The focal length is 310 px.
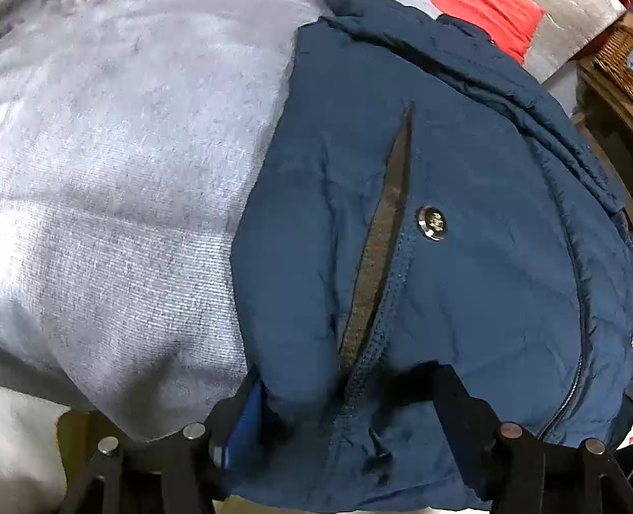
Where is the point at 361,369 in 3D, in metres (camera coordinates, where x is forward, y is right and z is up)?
(0.090, 0.014, -0.035)

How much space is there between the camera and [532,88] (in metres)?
0.226

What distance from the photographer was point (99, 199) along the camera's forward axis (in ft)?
0.309

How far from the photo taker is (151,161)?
104 millimetres

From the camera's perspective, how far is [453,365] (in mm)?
99

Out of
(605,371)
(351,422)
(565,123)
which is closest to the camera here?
(351,422)

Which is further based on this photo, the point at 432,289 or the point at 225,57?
the point at 225,57

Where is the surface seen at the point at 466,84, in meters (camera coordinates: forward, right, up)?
(0.220, 0.127, 0.159)

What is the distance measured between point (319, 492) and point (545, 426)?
0.122 m

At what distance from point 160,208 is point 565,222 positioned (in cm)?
25.5

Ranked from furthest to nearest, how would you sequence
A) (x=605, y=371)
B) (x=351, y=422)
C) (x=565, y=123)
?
(x=565, y=123) > (x=605, y=371) > (x=351, y=422)

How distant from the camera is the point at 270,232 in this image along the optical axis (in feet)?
0.323

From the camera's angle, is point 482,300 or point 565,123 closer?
point 482,300

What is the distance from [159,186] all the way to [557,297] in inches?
7.67

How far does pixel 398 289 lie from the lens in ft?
0.326

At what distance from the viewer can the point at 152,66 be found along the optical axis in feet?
0.404

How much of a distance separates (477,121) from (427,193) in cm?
12.2

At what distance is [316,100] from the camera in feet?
0.429

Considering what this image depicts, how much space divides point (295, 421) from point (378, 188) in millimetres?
87

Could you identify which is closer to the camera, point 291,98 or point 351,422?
point 351,422

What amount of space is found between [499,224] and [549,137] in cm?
22.6

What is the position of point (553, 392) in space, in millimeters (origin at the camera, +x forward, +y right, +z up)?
(111, 120, -67)

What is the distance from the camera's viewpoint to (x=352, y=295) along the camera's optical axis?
0.323 feet
